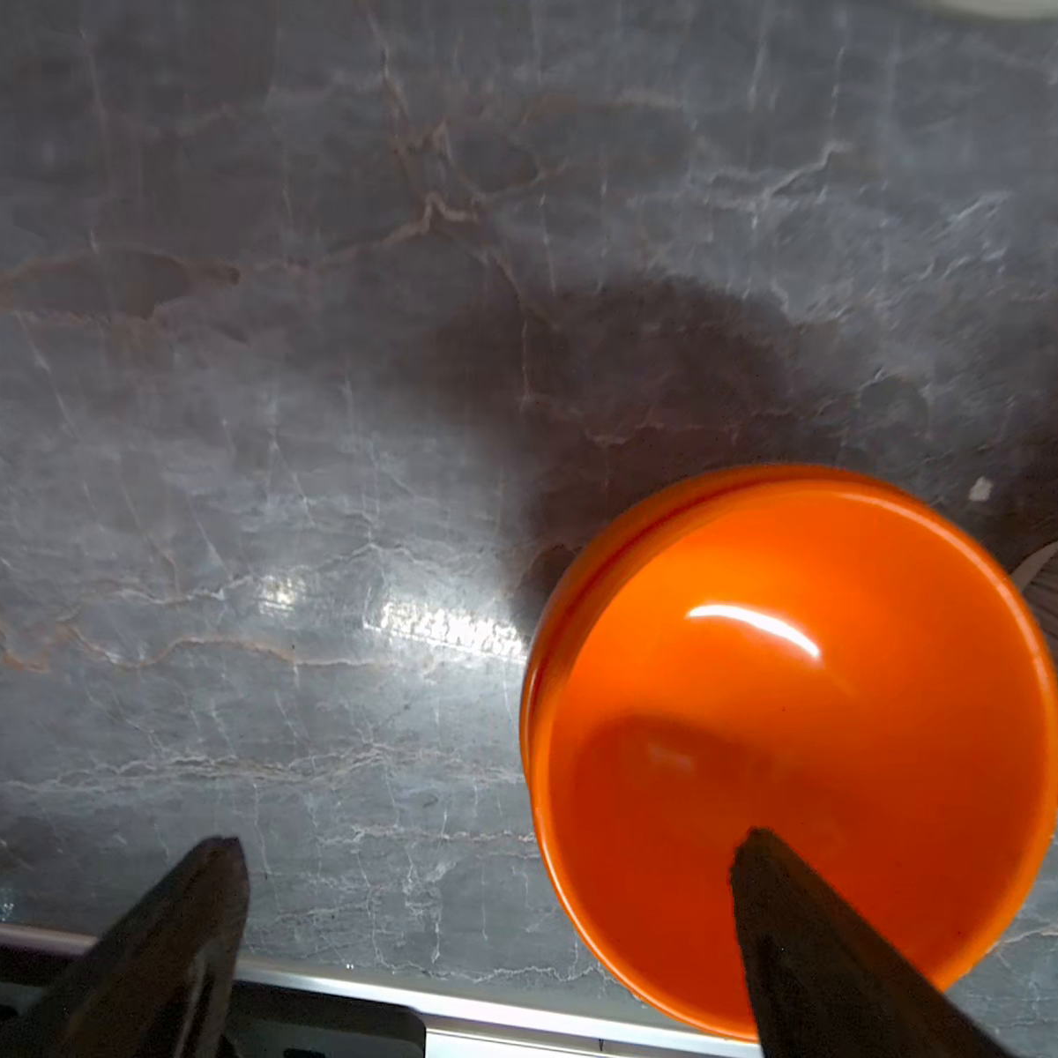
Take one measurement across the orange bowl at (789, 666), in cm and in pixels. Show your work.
True size ≈ 10.8 cm
Edge pixels: (533, 809), (1052, 670)
Size in pixels = √((1052 - 533)² + (809 - 670)²) = 537 px
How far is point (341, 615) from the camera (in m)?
0.19
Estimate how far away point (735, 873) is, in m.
0.10
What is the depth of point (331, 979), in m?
0.23
